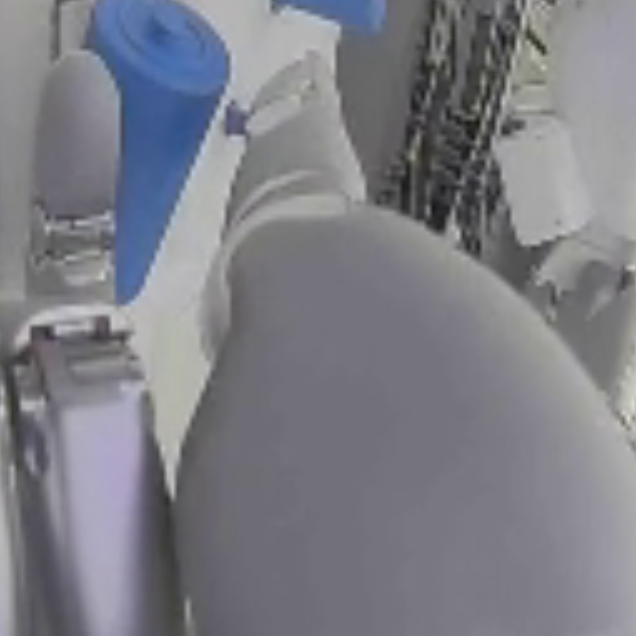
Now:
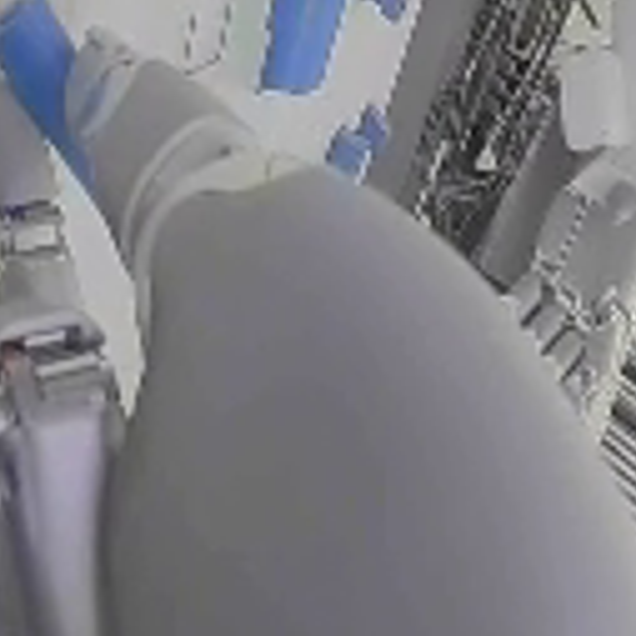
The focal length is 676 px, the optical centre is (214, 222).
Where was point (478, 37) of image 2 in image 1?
[416, 111]
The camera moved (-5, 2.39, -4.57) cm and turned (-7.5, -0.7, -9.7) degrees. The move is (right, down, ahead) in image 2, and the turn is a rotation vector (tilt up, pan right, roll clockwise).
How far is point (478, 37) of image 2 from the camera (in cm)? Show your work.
In image 1: (416, 111)
Lens distortion: too large to triangulate
Depth ≈ 65.4 cm
